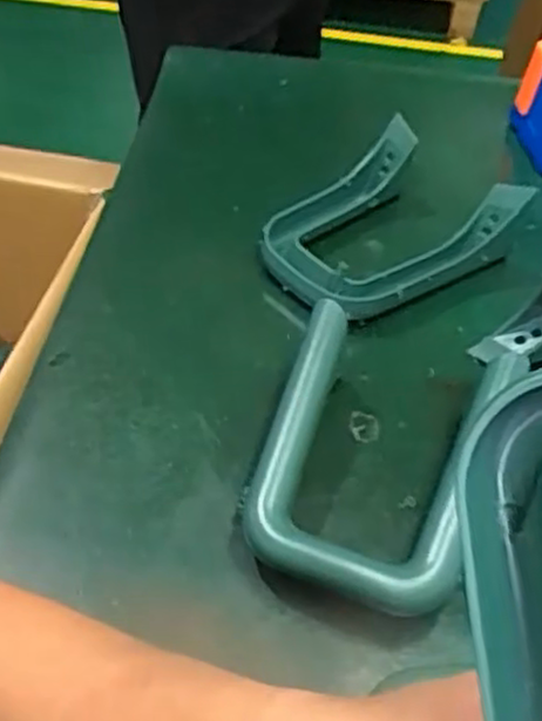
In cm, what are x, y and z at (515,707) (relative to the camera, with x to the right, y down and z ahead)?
(6.4, 9.2, 22.7)

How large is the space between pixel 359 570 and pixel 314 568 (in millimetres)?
21

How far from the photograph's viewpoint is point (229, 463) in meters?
0.474

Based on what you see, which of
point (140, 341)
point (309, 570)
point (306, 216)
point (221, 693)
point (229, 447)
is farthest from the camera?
point (306, 216)

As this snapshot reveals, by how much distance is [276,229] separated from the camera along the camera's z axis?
59.9 cm

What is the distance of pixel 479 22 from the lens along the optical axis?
2441 millimetres

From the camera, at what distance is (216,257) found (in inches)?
24.20

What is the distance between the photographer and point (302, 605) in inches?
16.05

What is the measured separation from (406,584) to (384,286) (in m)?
0.225

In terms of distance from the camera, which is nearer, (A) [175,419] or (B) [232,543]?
(B) [232,543]

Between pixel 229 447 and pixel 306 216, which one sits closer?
pixel 229 447

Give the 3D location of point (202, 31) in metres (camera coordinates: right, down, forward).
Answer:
(-0.087, -0.412, 1.028)

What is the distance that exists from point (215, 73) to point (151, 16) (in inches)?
11.01

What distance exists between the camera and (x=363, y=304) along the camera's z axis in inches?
21.63

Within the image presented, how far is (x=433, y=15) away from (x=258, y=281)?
2203 mm

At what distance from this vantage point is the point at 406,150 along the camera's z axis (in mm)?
640

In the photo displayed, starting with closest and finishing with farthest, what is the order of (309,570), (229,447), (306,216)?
(309,570)
(229,447)
(306,216)

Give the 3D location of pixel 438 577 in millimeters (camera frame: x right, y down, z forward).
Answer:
(77, 101, 392)

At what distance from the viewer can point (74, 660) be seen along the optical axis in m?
0.290

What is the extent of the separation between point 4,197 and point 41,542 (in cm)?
32.7

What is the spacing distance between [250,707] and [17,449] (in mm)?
253

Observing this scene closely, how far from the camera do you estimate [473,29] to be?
2.489 meters
